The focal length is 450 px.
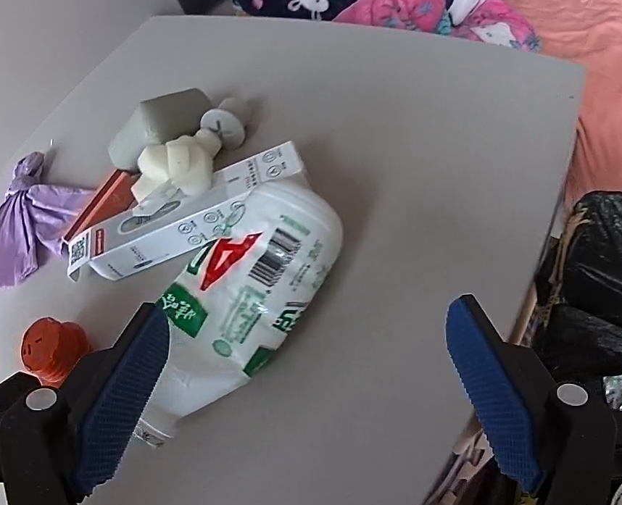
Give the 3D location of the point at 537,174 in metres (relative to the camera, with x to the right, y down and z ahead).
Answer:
(0.127, -0.041, 0.224)

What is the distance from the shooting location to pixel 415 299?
0.696 ft

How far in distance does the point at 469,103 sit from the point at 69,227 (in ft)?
0.945

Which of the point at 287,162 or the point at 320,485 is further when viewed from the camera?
the point at 287,162

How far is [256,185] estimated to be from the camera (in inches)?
9.56

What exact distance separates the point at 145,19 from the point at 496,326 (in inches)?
20.86

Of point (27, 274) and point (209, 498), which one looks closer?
point (209, 498)

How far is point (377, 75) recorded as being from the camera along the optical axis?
30.1 centimetres

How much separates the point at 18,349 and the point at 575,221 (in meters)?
0.423

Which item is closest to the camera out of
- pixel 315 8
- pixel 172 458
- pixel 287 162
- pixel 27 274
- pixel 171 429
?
pixel 171 429

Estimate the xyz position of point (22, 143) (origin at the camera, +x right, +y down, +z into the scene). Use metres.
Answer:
(-0.331, -0.113, 0.420)

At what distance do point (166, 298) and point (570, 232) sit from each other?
28.4 cm

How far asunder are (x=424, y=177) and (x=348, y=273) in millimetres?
72

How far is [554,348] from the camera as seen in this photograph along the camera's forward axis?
1.295ft

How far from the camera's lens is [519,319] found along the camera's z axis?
193 mm

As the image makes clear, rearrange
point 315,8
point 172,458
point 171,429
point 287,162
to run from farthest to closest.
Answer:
point 315,8
point 287,162
point 172,458
point 171,429

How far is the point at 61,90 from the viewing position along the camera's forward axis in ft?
1.429

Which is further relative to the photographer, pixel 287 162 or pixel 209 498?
pixel 287 162

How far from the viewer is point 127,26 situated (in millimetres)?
468

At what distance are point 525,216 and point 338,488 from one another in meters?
0.162

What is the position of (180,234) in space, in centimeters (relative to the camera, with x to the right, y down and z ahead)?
(-7.6, -1.0, 25.3)

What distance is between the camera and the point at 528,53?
0.270 metres

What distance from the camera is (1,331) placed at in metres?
0.280
